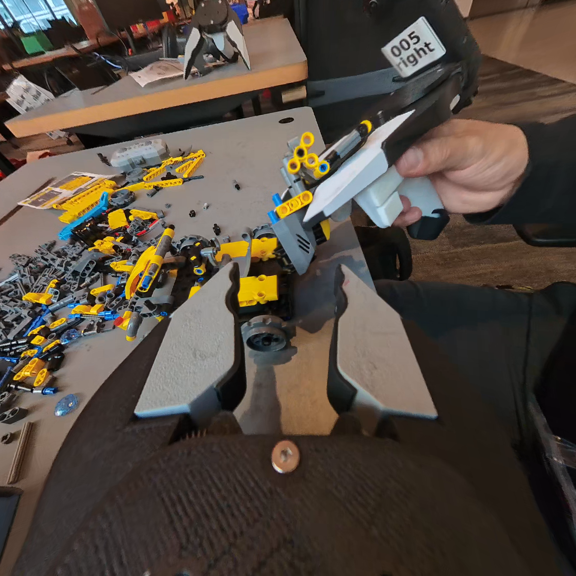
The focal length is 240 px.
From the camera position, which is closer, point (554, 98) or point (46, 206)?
point (46, 206)

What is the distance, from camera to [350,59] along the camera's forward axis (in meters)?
0.895

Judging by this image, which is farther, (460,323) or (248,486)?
(460,323)

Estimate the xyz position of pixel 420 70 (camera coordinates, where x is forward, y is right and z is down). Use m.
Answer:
(0.190, 0.104, -0.172)

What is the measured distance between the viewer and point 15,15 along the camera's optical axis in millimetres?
3814

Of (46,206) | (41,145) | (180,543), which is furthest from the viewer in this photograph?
(41,145)

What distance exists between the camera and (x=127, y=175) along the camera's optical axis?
1.471 feet

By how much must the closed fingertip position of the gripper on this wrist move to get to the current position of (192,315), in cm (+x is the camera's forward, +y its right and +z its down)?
(-6.0, -3.6, 2.5)

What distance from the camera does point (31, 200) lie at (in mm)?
475

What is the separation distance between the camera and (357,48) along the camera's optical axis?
86.6cm

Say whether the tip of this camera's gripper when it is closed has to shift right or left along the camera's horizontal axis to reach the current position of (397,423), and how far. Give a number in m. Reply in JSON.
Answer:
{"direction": "right", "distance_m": 0.027}

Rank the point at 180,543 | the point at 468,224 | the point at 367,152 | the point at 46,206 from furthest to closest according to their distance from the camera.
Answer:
1. the point at 468,224
2. the point at 46,206
3. the point at 367,152
4. the point at 180,543

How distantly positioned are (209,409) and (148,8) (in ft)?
5.644

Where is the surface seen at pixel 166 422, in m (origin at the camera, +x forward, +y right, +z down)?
(0.060, -0.030, 0.033)

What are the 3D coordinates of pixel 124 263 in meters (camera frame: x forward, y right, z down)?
(0.294, -0.198, -0.030)

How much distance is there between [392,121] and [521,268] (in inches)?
47.54

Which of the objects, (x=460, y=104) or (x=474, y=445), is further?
(x=460, y=104)

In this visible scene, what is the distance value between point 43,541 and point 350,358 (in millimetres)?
74

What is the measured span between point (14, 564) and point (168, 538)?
0.205 m

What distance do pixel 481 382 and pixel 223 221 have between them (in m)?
0.349

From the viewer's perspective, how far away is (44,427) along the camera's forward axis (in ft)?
0.608

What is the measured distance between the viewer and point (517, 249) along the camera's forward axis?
3.455 ft

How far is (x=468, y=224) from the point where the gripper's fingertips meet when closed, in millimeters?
1399

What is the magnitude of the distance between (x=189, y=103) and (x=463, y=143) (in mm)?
650

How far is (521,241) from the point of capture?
1.073 m

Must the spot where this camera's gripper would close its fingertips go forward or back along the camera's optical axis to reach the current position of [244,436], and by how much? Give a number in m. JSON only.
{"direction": "back", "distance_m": 0.099}

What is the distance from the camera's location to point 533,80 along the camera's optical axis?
2.209m
